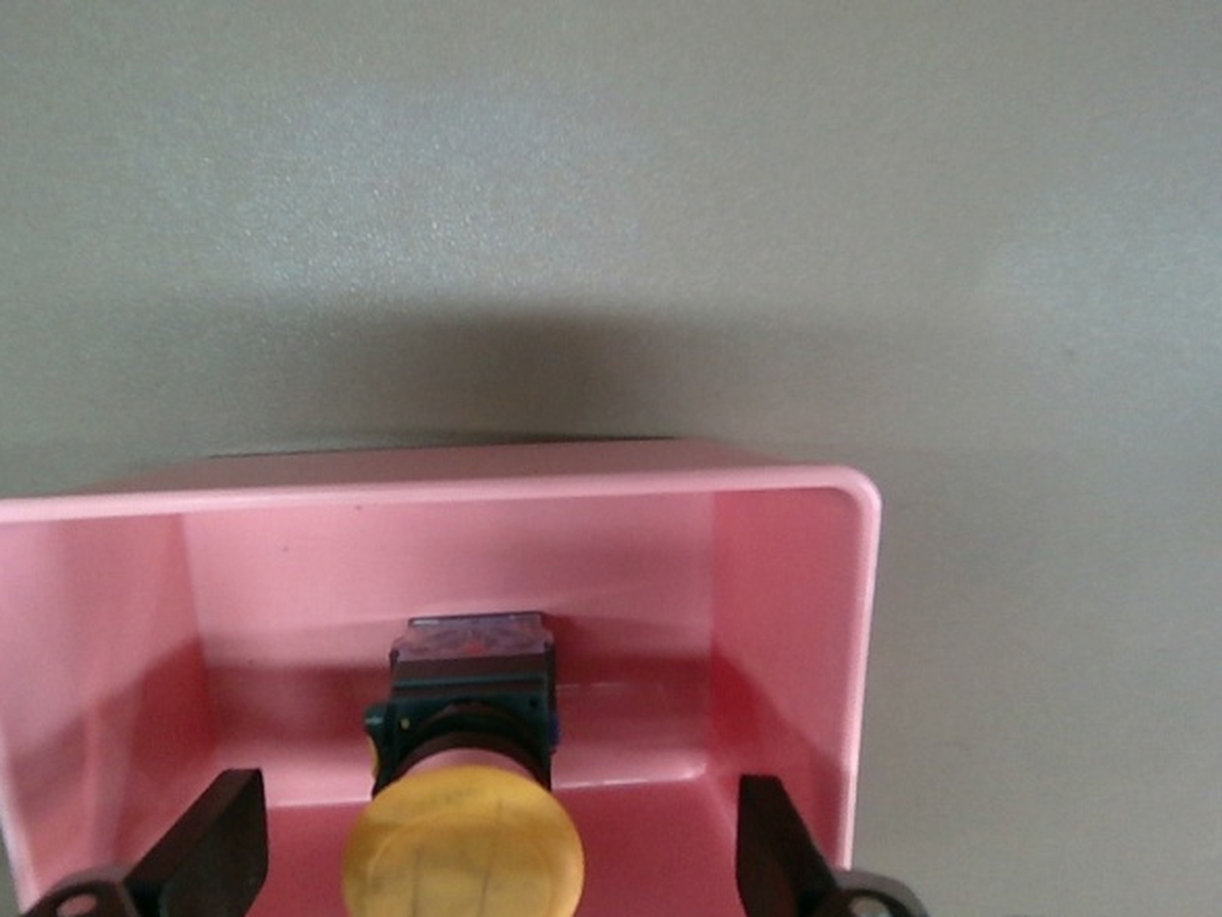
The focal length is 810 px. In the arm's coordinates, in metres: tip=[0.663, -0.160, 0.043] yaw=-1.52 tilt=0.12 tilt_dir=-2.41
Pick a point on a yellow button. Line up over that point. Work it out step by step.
Yellow button: at (464, 870)
Where the gripper would land: (509, 795)
Gap right in the picture ≈ -0.008 m
Gap up in the picture ≈ 0.009 m (as if seen from straight overhead; perspective puts the point's pixel below the landing spot)
Picture right, in the arm's axes = (cos(yaw), sin(yaw)) = (cos(-1.52), sin(-1.52)) = (0.051, -0.999)
Picture up, in the arm's axes = (-sin(yaw), cos(yaw)) = (0.999, 0.051)
Move = gap right × picture right + gap up × picture up = -0.008 × (0.051, -0.999) + 0.009 × (0.999, 0.051) = (0.009, 0.008) m
New position = tip + move = (0.663, -0.160) + (0.009, 0.008) = (0.672, -0.152) m
Distance to move = √(0.009² + 0.008²) = 0.012 m
Lined up before the move (within 0.02 m)? 0.012 < 0.02, so yes
